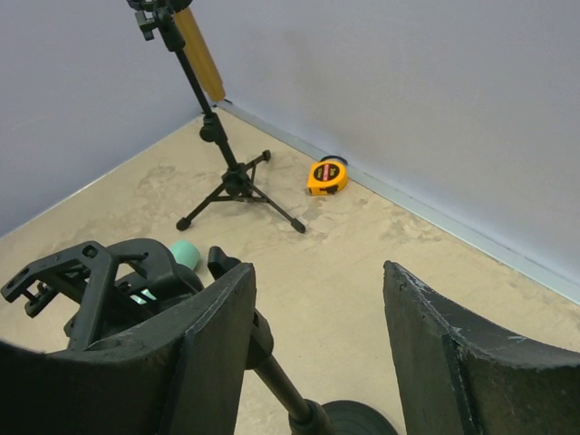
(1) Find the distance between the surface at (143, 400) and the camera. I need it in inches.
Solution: 2.6in.
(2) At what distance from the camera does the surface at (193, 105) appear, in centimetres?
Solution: 88.8cm.
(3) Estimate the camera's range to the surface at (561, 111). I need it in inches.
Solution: 12.3in.
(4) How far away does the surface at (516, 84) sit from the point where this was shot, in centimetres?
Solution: 33.0cm.
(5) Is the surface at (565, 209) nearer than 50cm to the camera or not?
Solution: Yes.
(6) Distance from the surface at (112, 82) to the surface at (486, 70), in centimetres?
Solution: 67.7cm.
